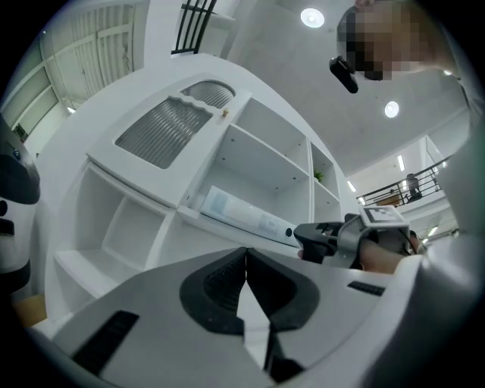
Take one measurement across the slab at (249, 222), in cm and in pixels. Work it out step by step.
True size ≈ 6.1 cm
Edge pixels: (246, 231), (256, 207)
Size in pixels = √((256 - 246)² + (231 - 207)²) = 26 px
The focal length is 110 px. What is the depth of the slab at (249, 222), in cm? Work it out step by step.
Depth = focal length × true size / size in pixels = 110 × 6.1 / 26 = 25.8 cm
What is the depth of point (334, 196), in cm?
51.4
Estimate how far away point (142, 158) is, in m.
0.202
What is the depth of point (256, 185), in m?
0.601
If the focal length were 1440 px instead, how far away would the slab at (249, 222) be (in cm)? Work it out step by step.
Depth = focal length × true size / size in pixels = 1440 × 6.1 / 26 = 337.8 cm
